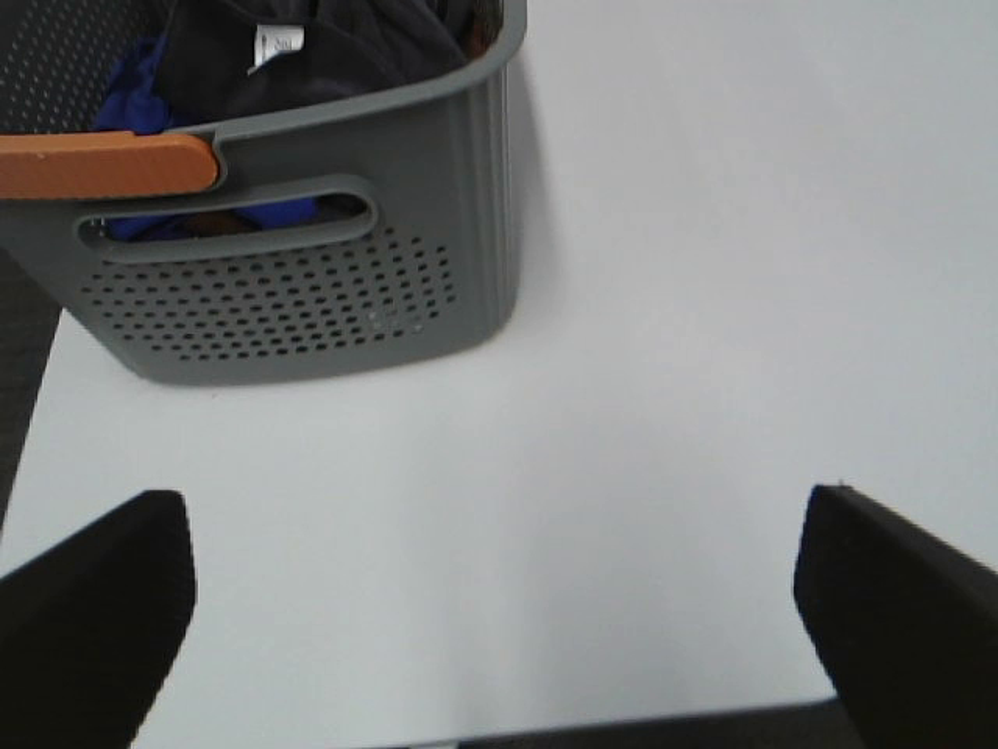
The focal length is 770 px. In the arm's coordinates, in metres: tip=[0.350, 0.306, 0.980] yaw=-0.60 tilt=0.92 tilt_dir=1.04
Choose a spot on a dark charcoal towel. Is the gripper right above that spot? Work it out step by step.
Dark charcoal towel: pixel (353, 47)
Going straight down, the gripper lands at: (535, 717)
Gap right in the image ≈ -0.089 m
Gap up in the image ≈ 0.320 m
Image right, in the arm's axes = (cos(yaw), sin(yaw)) = (cos(-0.60), sin(-0.60)) = (0.825, -0.565)
Image up, in the arm's axes = (-sin(yaw), cos(yaw)) = (0.565, 0.825)
Move = gap right × image right + gap up × image up = -0.089 × (0.825, -0.565) + 0.320 × (0.565, 0.825) = (0.107, 0.314) m
New position = tip + move = (0.350, 0.306) + (0.107, 0.314) = (0.457, 0.620) m
Distance to move = √(0.107² + 0.314²) = 0.332 m
Lined up (within 0.02 m)? 0.332 ≥ 0.02, so no
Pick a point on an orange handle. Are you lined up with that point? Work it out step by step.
Orange handle: pixel (102, 164)
Going straight down, the gripper lands at: (535, 717)
Gap right in the image ≈ -0.144 m
Gap up in the image ≈ 0.159 m
Image right, in the arm's axes = (cos(yaw), sin(yaw)) = (cos(-0.60), sin(-0.60)) = (0.825, -0.565)
Image up, in the arm's axes = (-sin(yaw), cos(yaw)) = (0.565, 0.825)
Move = gap right × image right + gap up × image up = -0.144 × (0.825, -0.565) + 0.159 × (0.565, 0.825) = (-0.029, 0.213) m
New position = tip + move = (0.350, 0.306) + (-0.029, 0.213) = (0.321, 0.519) m
Distance to move = √((-0.029)² + 0.213²) = 0.215 m
Lined up (within 0.02 m)? 0.215 ≥ 0.02, so no
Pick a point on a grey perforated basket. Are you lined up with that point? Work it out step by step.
Grey perforated basket: pixel (297, 305)
Going straight down, the gripper lands at: (535, 717)
Gap right in the image ≈ -0.109 m
Gap up in the image ≈ 0.172 m
Image right, in the arm's axes = (cos(yaw), sin(yaw)) = (cos(-0.60), sin(-0.60)) = (0.825, -0.565)
Image up, in the arm's axes = (-sin(yaw), cos(yaw)) = (0.565, 0.825)
Move = gap right × image right + gap up × image up = -0.109 × (0.825, -0.565) + 0.172 × (0.565, 0.825) = (0.007, 0.203) m
New position = tip + move = (0.350, 0.306) + (0.007, 0.203) = (0.357, 0.509) m
Distance to move = √(0.007² + 0.203²) = 0.203 m
Lined up (within 0.02 m)? 0.203 ≥ 0.02, so no
